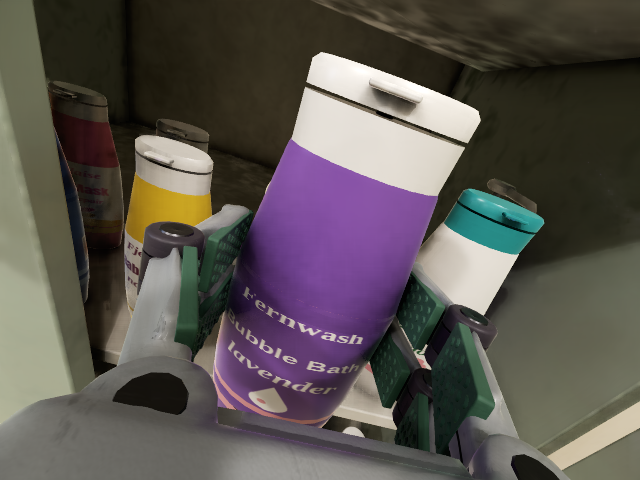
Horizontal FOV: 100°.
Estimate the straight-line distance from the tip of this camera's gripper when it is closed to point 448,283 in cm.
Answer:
10.1

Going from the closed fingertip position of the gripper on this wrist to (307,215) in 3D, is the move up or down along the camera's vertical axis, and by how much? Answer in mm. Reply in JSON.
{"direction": "up", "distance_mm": 32}

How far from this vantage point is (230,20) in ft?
1.73

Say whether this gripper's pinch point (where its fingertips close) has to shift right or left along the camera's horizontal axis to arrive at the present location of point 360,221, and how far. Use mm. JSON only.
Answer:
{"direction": "right", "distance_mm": 17}

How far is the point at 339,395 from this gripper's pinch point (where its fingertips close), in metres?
0.05

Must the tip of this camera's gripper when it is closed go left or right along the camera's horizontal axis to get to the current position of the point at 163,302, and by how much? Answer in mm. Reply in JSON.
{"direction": "left", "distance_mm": 27}

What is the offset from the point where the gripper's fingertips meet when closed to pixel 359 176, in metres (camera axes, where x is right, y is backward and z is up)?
(0.016, 0.046, 0.043)

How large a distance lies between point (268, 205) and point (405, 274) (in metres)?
0.06

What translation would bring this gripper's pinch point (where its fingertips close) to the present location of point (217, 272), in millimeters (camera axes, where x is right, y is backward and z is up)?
(-32, 32, 12)

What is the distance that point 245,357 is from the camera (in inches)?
4.87

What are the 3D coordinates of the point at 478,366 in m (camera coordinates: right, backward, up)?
(0.038, -0.065, -0.031)

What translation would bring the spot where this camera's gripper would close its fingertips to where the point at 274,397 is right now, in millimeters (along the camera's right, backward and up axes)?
(-18, -1, -51)

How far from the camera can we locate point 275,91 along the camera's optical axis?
0.58 m

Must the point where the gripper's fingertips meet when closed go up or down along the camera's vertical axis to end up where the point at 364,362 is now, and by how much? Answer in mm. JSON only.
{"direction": "down", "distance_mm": 32}

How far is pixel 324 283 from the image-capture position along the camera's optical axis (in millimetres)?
96

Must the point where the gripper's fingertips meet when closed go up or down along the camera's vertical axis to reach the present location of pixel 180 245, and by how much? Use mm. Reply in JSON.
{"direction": "up", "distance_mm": 22}

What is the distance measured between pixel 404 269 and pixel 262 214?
0.06 meters

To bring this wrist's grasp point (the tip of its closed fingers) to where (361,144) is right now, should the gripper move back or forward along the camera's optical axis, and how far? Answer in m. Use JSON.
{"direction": "back", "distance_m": 0.050}

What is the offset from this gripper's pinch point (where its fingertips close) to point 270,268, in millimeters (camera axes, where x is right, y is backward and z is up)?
(-14, 26, 13)

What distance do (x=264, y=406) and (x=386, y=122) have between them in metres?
0.14
